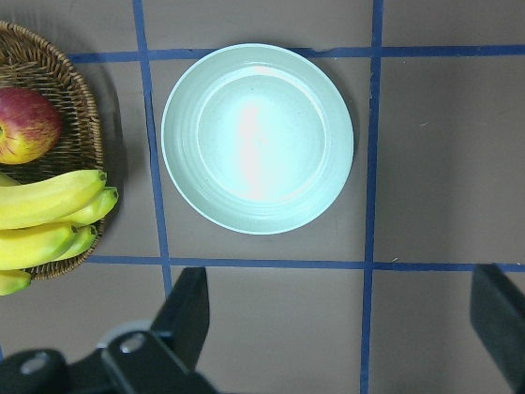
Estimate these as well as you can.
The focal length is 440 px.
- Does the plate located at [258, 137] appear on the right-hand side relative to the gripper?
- no
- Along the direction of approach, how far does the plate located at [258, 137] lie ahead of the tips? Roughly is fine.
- Around 0.31 m to go.
